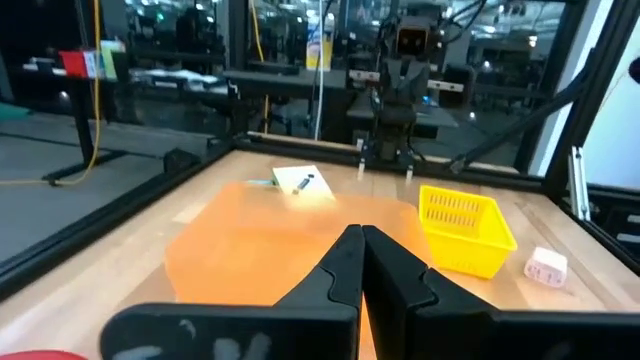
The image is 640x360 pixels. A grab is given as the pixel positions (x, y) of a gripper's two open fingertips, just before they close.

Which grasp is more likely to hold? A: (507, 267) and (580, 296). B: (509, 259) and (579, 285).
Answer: B

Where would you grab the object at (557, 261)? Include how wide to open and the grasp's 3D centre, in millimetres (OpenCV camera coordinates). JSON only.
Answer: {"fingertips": [[519, 261], [571, 282]], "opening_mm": 60, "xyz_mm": [290, 116, 421]}

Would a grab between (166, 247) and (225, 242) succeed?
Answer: Yes

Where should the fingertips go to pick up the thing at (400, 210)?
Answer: [[399, 263], [443, 280]]

